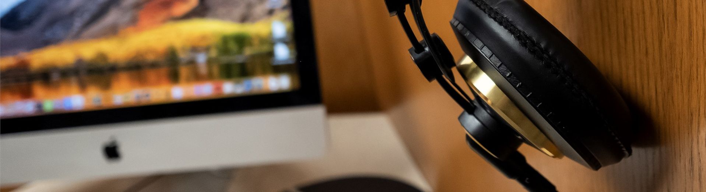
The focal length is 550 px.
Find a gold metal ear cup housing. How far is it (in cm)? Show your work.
Location: (505, 106)
Edges: (459, 61), (561, 157)
Size in pixels = sqrt((561 - 459)**2 + (157 - 61)**2) = 140 px
Physical size ~ 6.7 cm
Distance from the camera = focal length * physical size / size in pixels = 550 * 6.7 / 140 = 26.3 cm
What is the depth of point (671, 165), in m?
0.25
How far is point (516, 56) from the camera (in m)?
0.23
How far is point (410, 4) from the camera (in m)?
0.27
